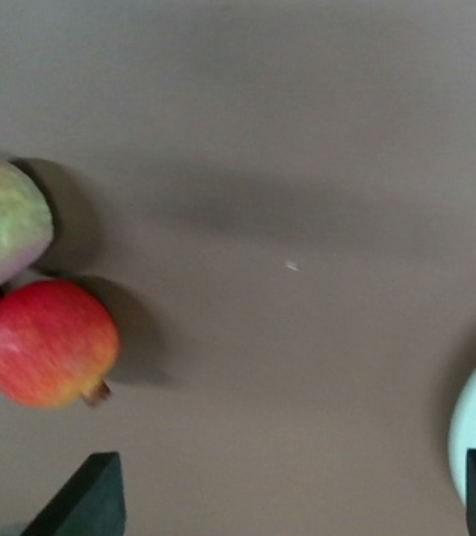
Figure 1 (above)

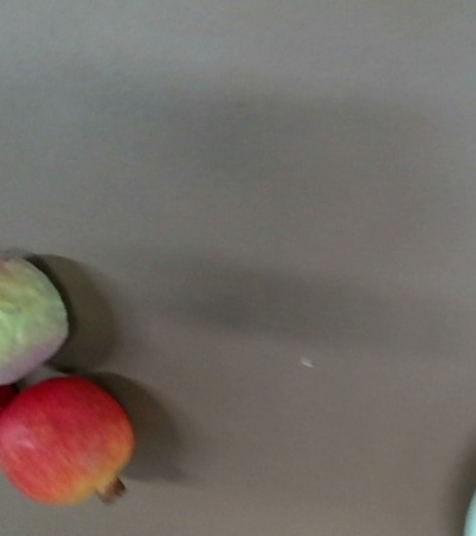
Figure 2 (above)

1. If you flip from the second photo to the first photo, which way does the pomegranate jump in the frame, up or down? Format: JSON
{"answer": "up"}
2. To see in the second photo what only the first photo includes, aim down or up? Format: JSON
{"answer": "down"}
